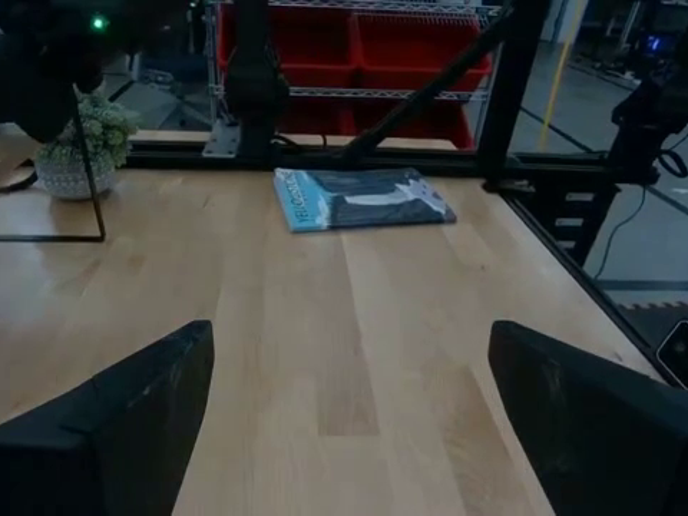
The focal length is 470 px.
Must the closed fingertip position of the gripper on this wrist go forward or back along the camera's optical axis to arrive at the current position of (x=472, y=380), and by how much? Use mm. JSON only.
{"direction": "forward", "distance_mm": 258}

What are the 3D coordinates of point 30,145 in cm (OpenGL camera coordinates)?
(-24.9, 9.0, -35.0)

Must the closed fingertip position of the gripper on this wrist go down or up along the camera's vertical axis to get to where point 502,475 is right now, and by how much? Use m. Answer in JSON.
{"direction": "down", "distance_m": 0.118}

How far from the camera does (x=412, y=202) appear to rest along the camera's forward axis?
621 millimetres

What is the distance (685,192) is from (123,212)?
11.044 ft

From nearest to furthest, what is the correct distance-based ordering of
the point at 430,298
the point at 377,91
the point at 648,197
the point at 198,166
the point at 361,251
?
the point at 430,298
the point at 361,251
the point at 198,166
the point at 377,91
the point at 648,197

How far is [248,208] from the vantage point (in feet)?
1.920

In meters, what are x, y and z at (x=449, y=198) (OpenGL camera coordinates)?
(0.145, 0.083, -0.661)

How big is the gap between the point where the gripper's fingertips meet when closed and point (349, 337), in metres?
0.291

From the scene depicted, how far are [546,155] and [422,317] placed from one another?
48.4 cm

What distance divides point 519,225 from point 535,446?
0.553m

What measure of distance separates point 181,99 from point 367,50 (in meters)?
1.653

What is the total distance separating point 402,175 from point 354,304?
0.313 metres

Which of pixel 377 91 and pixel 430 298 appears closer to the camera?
pixel 430 298

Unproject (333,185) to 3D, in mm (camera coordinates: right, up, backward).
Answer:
(-16, 100, -645)

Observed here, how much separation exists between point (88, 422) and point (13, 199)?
0.634 m

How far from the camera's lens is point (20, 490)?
0.148 ft

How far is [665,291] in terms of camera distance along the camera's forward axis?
2.013m

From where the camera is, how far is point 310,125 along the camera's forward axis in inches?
81.39

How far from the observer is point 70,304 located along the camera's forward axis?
399 mm

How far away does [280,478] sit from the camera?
0.920 ft

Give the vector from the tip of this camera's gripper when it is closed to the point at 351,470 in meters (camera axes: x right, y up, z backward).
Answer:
(0.002, -0.114, -0.181)

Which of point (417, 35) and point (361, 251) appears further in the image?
point (417, 35)

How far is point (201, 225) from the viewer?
0.539m

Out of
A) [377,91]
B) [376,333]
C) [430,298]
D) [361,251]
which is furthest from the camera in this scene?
[377,91]

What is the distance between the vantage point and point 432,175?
72.9cm

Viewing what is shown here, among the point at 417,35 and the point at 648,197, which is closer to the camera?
the point at 417,35
